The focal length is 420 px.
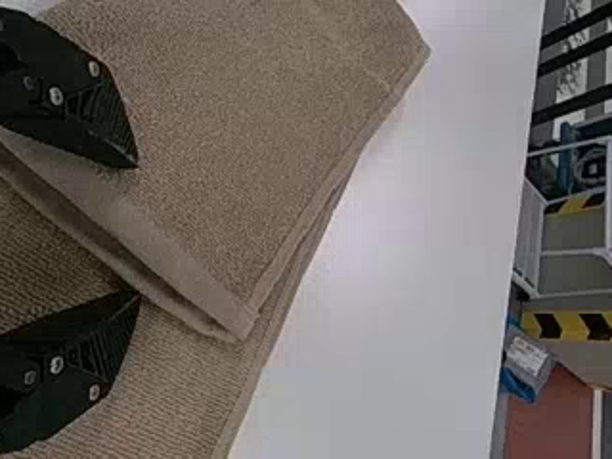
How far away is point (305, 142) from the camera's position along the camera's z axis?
25.7cm

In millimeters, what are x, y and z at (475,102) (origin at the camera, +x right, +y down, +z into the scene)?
(175, -132, 436)

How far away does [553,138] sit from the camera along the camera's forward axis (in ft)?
8.083

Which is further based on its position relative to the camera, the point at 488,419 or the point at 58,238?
the point at 488,419

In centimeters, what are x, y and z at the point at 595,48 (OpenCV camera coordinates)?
(131.9, -82.6, 193.7)

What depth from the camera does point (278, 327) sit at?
230 millimetres

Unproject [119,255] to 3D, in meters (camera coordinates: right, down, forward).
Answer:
(-0.084, 0.012, 0.183)

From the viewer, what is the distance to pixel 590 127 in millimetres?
2354

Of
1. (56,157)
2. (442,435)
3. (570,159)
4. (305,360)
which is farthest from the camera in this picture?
(570,159)

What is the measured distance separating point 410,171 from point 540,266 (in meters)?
2.034

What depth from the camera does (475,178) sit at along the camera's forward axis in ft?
1.348

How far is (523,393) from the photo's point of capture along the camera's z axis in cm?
177.1

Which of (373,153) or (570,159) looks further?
(570,159)

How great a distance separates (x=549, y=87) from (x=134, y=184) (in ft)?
10.290

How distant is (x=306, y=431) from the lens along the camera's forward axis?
247 millimetres

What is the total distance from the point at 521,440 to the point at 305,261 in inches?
81.77

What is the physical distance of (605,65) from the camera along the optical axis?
11.379ft

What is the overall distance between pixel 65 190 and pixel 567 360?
249.6 centimetres

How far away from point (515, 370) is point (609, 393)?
123.8cm

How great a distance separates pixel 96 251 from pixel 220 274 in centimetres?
5.9

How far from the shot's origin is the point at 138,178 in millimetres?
192

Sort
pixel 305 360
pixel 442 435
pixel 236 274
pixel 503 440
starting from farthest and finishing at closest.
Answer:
1. pixel 503 440
2. pixel 442 435
3. pixel 305 360
4. pixel 236 274

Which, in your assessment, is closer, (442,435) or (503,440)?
(442,435)
